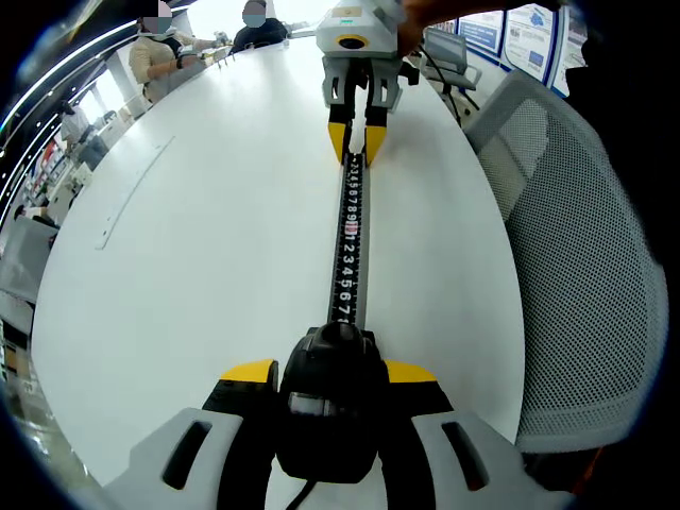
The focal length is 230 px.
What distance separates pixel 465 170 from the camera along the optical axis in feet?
0.785

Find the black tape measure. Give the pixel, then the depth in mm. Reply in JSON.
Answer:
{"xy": [326, 425], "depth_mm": 67}

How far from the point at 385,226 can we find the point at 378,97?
13.9 centimetres

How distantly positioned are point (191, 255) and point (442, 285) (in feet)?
0.819

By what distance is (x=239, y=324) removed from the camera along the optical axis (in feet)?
0.567

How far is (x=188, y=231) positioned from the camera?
22.3 centimetres

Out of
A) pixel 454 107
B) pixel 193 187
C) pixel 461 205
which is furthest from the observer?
pixel 454 107

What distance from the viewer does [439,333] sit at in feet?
0.527

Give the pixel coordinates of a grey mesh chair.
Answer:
(580, 267)

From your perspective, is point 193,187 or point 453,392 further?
point 193,187

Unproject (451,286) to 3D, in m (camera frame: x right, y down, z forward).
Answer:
(0.100, 0.022, 0.177)

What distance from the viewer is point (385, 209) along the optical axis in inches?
8.47

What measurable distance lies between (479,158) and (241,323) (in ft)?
1.307

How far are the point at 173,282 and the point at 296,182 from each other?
0.578ft

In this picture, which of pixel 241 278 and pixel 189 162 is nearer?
pixel 241 278

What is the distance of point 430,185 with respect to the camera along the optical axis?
228 millimetres

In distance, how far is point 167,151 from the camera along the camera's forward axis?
1.093 feet

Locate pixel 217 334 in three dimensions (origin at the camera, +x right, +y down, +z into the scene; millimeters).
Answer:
(-103, 63, 169)

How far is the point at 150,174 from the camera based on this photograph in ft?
0.992
